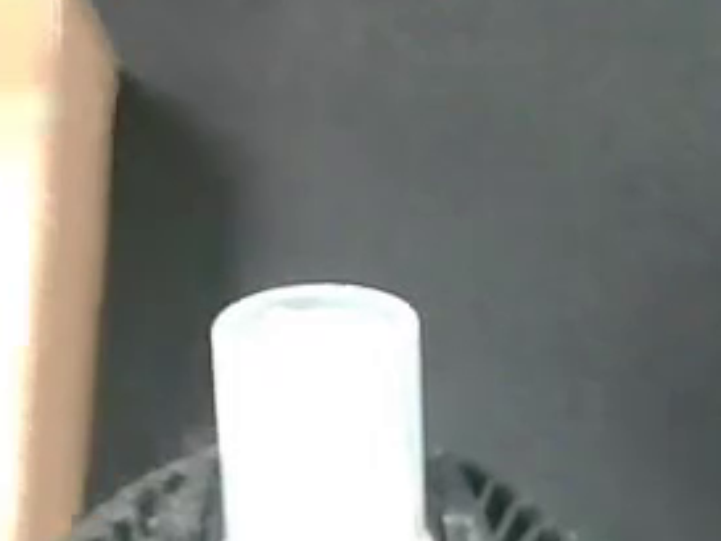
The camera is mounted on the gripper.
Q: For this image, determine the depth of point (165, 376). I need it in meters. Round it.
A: 0.26 meters
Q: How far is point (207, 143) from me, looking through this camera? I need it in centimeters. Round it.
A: 27 centimeters
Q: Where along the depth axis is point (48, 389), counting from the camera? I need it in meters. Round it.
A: 0.22 meters
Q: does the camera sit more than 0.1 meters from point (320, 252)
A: yes
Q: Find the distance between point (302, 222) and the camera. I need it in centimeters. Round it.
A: 27 centimeters
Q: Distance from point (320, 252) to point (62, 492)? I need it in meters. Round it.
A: 0.08 meters
